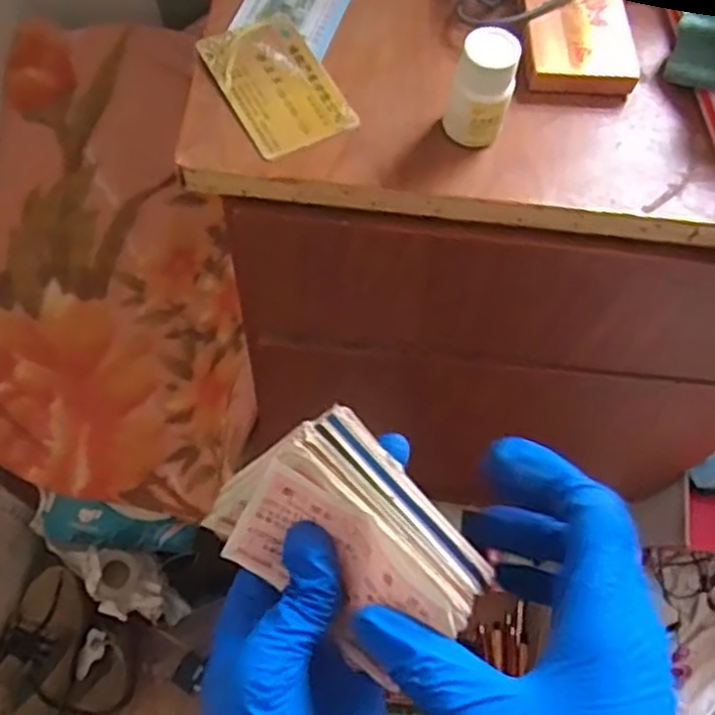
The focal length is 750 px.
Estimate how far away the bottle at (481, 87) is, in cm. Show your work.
Opposite edges: (500, 27), (464, 147)
True span ≈ 6.0 cm
Apparent span = √((500 − 464)² + (147 − 27)²) = 125 px
Depth = focal length × true span ÷ apparent span = 750 × 6.0 ÷ 125 = 36.0 cm
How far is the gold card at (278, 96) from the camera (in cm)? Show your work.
Opposite edges: (240, 27), (313, 144)
True span ≈ 7.0 cm
Apparent span = √((313 − 240)² + (144 − 27)²) = 138 px
Depth = focal length × true span ÷ apparent span = 750 × 7.0 ÷ 138 = 38.0 cm
